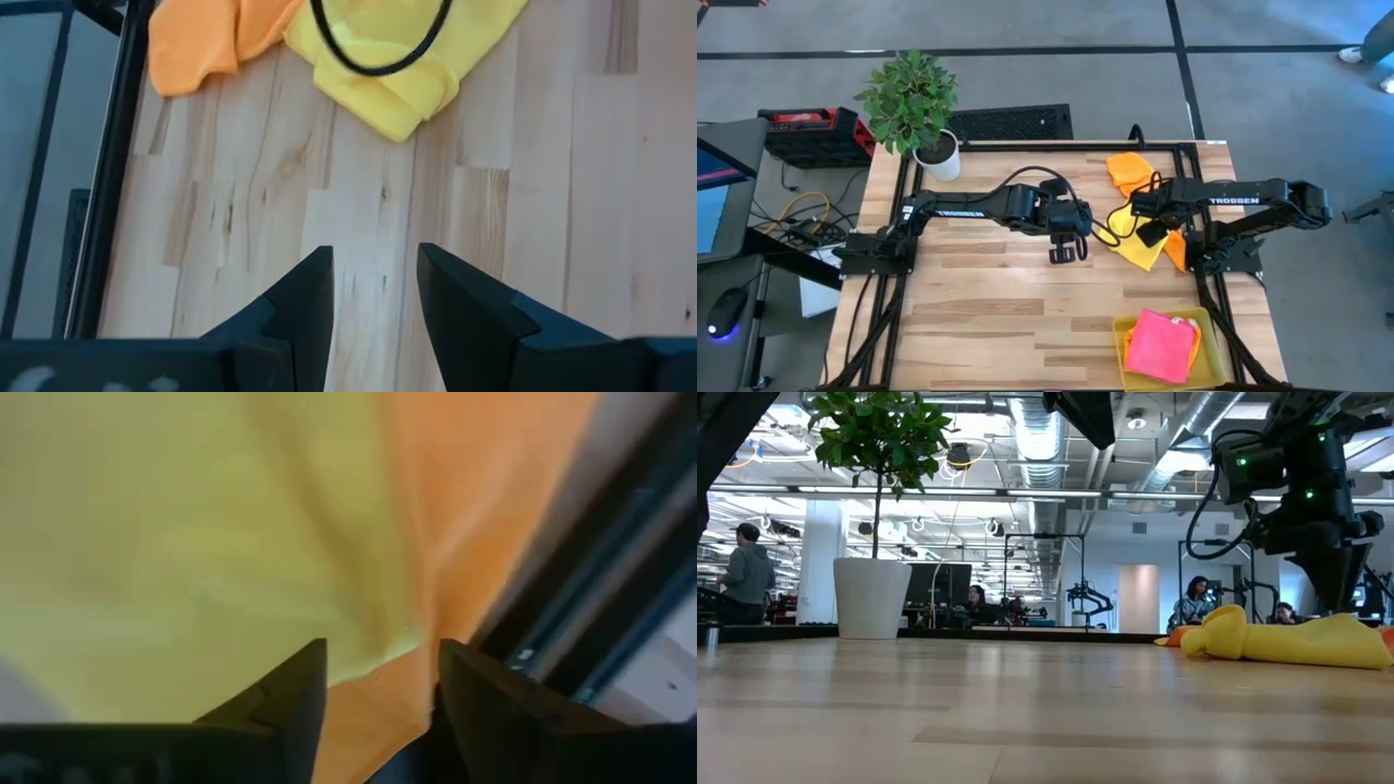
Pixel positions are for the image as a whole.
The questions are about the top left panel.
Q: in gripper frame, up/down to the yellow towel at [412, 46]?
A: up: 0.061 metres
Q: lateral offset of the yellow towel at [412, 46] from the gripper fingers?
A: right: 0.055 metres
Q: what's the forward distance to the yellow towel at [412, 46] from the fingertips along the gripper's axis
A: 0.267 metres
